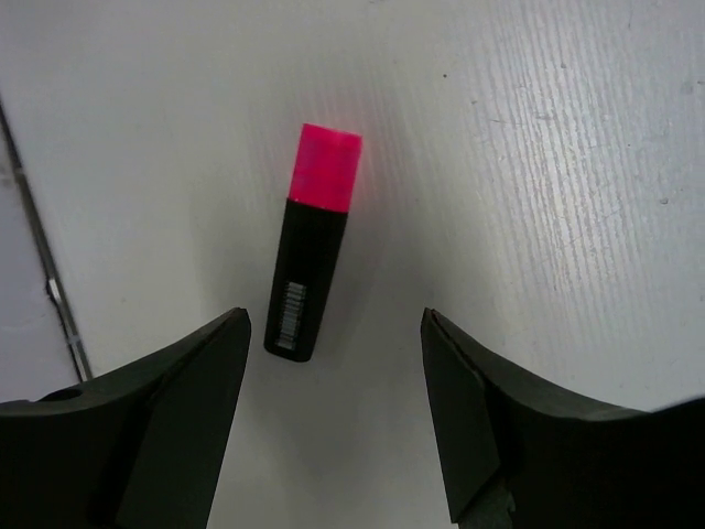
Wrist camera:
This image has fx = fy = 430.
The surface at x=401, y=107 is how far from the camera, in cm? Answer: 17.9 centimetres, roughly.
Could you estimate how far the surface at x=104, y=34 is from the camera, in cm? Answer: Somewhere near 20.5 centimetres.
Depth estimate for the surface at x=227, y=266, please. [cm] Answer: Its depth is about 21.1 centimetres.
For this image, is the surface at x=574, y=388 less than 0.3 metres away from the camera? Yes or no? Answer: yes
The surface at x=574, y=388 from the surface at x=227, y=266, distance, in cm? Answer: About 16.7 centimetres.
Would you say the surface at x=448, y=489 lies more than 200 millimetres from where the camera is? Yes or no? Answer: no
